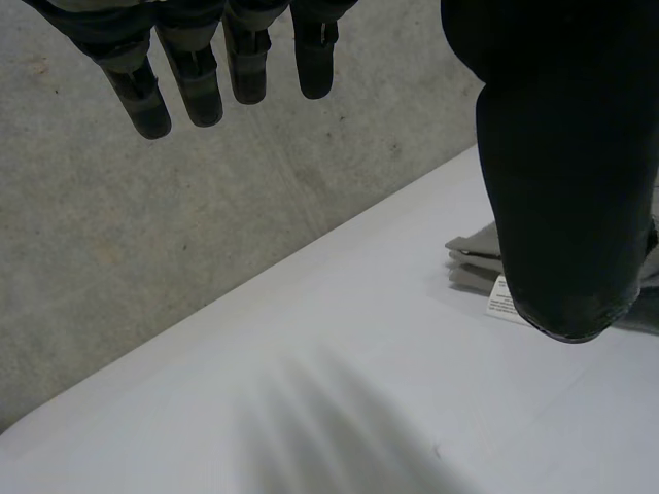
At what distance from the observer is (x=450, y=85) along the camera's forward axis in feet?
2.613

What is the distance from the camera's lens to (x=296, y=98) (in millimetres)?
682

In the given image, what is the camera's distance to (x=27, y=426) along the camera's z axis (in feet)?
1.753

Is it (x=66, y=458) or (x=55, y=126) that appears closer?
(x=66, y=458)

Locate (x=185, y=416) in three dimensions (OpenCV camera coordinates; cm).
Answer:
(-13.1, 15.1, 36.5)

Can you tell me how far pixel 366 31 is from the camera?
0.716 m

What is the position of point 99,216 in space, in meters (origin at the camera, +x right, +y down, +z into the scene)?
(-0.340, -0.050, 0.591)

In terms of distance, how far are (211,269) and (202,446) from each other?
15.04 inches

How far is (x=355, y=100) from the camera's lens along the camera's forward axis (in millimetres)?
724

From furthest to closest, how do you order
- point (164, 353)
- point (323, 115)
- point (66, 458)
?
1. point (323, 115)
2. point (164, 353)
3. point (66, 458)

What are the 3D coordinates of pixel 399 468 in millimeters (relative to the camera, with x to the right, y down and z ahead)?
(36, 116, 213)

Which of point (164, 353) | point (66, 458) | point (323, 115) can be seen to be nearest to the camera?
point (66, 458)

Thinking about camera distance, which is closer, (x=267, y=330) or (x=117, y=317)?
(x=267, y=330)

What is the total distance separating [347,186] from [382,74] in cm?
21.6

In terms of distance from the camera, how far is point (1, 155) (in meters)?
0.538

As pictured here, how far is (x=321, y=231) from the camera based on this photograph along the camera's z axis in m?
0.725

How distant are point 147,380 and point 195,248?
229mm

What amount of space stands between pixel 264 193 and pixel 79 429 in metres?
0.412

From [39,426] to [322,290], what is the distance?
40.3 cm

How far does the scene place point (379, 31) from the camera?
72.5 cm

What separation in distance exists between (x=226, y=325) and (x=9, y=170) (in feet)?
1.193

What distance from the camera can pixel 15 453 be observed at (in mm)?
471
